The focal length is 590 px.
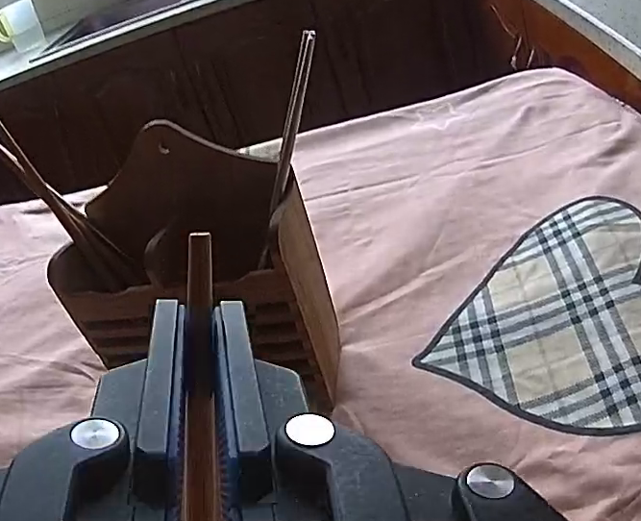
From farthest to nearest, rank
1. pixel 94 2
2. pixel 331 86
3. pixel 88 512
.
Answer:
pixel 94 2 → pixel 331 86 → pixel 88 512

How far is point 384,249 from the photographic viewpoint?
1.565 ft

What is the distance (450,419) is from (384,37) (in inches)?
46.66

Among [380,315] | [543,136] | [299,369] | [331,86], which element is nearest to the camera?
[299,369]

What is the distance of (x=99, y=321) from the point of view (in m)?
0.342

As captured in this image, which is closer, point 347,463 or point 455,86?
point 347,463

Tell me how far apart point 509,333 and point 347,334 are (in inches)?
4.49

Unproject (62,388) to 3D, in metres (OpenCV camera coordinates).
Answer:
(-0.199, 0.108, 0.434)

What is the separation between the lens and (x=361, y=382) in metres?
0.381

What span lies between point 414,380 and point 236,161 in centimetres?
17.5

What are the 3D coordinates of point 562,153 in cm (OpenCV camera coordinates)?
(22.3, -8.7, 50.0)

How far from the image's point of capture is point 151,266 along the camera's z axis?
0.313 meters

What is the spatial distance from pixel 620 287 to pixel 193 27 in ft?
4.024

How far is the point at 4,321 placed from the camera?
52.6 cm

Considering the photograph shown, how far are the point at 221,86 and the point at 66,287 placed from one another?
1.181 metres

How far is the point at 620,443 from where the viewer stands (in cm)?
28.2

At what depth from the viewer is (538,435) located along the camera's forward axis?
30.9 centimetres

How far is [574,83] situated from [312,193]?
1.027 feet

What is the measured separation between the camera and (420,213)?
50.2 cm

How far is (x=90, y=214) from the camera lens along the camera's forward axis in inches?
14.41

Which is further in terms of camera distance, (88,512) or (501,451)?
(501,451)

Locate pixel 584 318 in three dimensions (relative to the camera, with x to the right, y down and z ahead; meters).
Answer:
(0.172, 0.042, 0.356)
